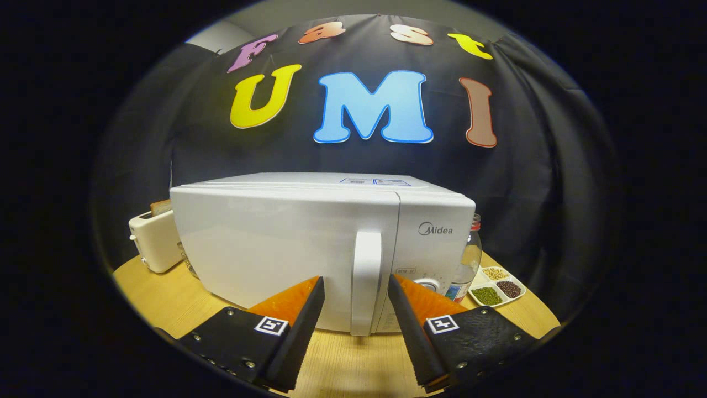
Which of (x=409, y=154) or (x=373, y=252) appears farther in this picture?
(x=409, y=154)

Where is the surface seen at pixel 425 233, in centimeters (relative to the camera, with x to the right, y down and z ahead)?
(5.6, 2.6, 14.4)

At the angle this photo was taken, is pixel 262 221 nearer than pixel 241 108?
Yes

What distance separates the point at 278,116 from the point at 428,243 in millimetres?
601

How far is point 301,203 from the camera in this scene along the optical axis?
146mm

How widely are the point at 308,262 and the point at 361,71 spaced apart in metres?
0.621

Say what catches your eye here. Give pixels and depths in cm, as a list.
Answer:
- vertical white door handle (366, 282): 12.9 cm

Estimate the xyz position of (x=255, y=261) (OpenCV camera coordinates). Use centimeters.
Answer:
(-11.3, 7.0, 16.6)

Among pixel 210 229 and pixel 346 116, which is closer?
pixel 210 229

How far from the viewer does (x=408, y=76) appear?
0.409 metres

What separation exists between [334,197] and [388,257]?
0.075 m

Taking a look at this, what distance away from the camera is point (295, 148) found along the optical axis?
1.653 ft

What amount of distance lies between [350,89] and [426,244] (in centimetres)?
54.0

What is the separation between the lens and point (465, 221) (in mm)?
141

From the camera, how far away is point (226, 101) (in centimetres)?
47.5

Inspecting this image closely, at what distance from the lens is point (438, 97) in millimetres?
419

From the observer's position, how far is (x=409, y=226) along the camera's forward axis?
0.466ft

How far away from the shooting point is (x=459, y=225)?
0.466ft
